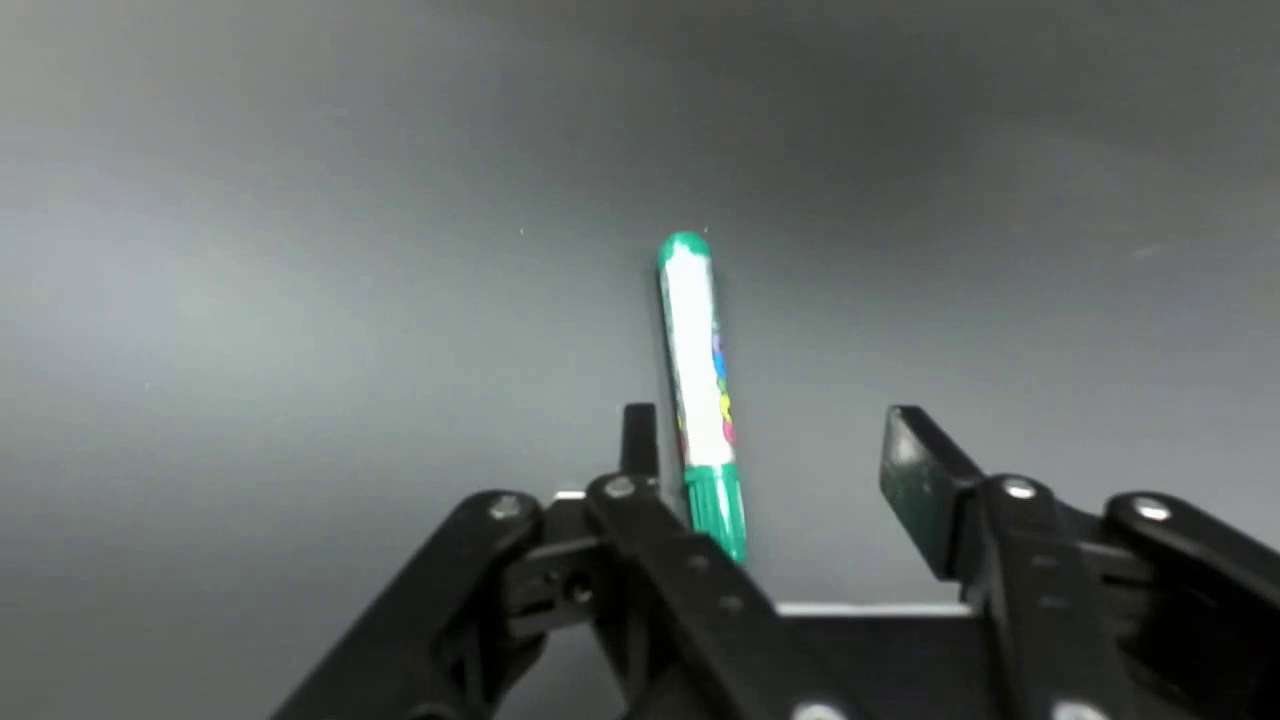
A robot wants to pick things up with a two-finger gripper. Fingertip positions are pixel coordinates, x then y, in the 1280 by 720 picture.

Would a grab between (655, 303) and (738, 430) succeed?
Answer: No

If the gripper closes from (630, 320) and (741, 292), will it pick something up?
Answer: Yes

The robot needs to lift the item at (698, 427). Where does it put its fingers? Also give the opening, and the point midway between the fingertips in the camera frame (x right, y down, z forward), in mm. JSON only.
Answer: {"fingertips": [[641, 393], [753, 383]], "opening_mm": 40, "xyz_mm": [19, 8, 257]}

